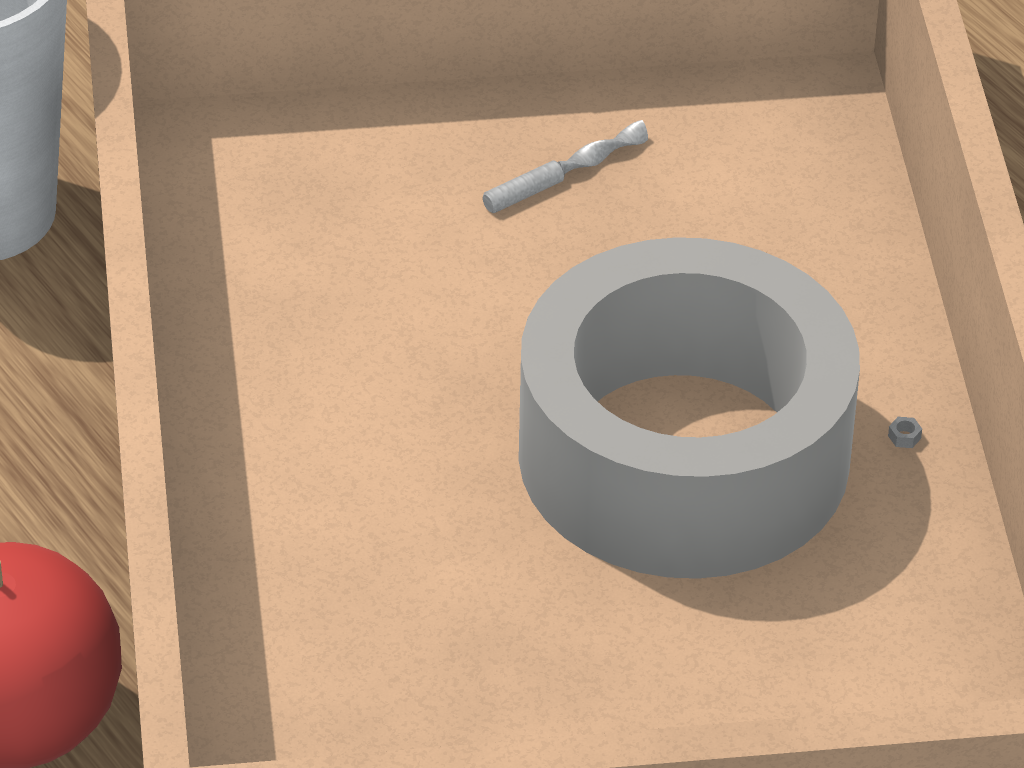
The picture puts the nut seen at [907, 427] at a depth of 4.7 ft.
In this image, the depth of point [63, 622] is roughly 4.2 ft.
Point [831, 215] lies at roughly 4.9 ft from the camera.
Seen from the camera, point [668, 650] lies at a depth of 4.4 ft.
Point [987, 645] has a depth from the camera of 4.4 ft.
